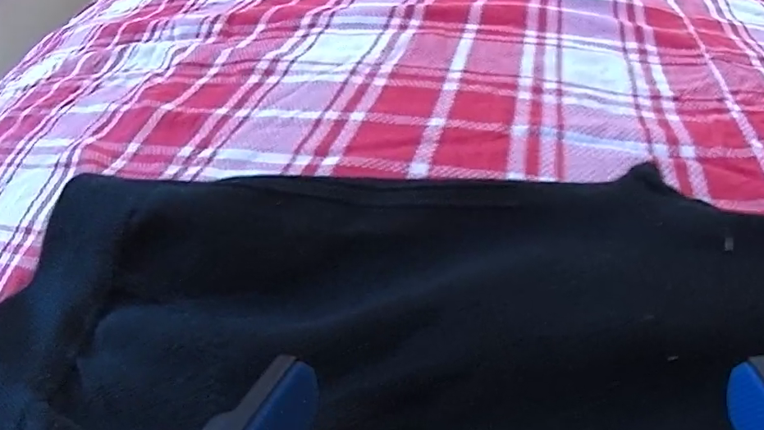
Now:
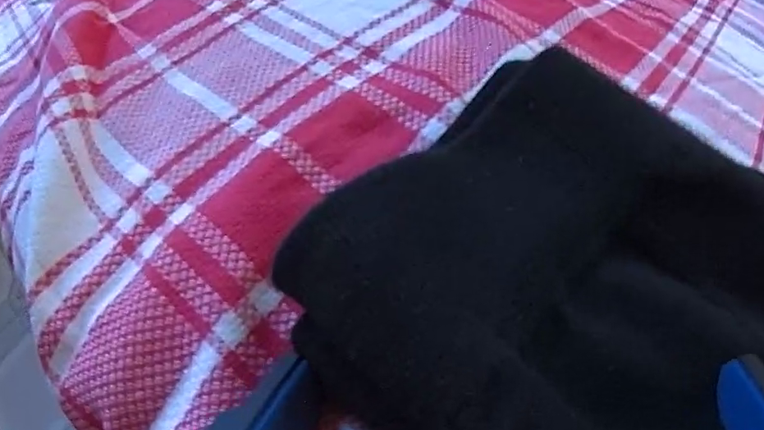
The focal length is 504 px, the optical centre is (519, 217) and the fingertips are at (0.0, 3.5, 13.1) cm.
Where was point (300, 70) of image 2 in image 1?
out of view
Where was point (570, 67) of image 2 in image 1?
[80, 185]
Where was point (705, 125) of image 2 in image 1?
[246, 150]
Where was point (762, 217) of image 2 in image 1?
[215, 217]
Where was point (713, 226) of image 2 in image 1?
[173, 248]
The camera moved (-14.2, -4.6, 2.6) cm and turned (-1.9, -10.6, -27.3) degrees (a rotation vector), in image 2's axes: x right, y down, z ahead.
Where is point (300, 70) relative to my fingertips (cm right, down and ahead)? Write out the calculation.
Match in image 1: out of view, so can't triangulate
Depth by eye ≈ 17.0 cm
Right of the camera ≈ -8.2 cm
Down from the camera ≈ -5.5 cm
Offset = (right, down, depth) - fingertips = (-8.2, -5.5, 17.0) - (0.0, 3.5, 13.1) = (-8.2, -9.0, 3.9) cm
Between the fingers? no
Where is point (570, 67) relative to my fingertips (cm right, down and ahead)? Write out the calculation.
Match in image 1: (80, 185)
Lens distortion: too large to triangulate
Depth by eye ≈ 15.0 cm
Right of the camera ≈ 1.6 cm
Down from the camera ≈ -4.6 cm
Offset = (right, down, depth) - fingertips = (1.6, -4.6, 15.0) - (0.0, 3.5, 13.1) = (1.6, -8.1, 1.9) cm
Between the fingers? no
